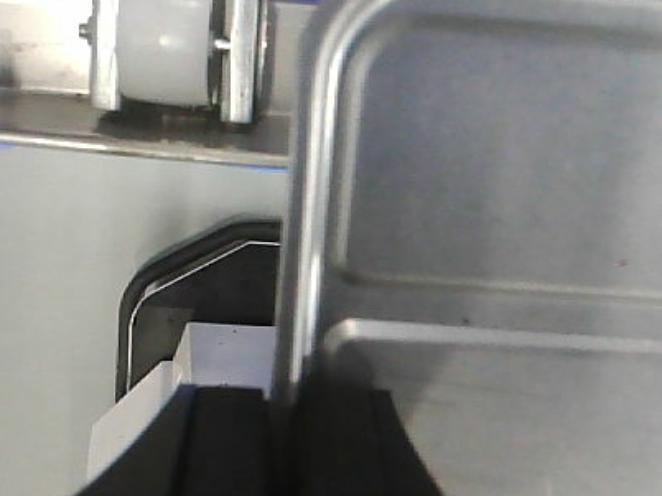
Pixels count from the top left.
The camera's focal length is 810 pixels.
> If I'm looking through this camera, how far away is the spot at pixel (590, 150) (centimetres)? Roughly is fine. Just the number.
12
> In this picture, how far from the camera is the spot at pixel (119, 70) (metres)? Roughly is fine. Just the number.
0.21
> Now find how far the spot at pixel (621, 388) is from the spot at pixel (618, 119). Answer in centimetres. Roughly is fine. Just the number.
4
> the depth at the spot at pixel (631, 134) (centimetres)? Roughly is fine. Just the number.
12
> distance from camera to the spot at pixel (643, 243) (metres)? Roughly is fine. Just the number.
0.12
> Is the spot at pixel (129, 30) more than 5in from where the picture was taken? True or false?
true
